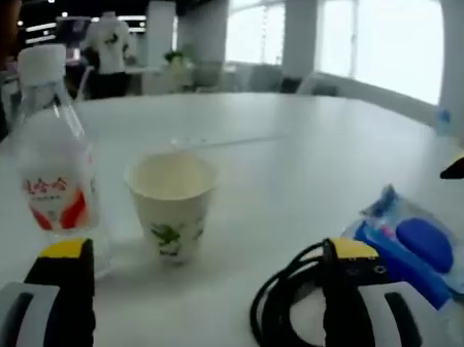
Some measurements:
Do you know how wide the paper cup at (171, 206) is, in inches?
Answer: 2.2
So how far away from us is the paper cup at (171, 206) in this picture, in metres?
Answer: 0.139
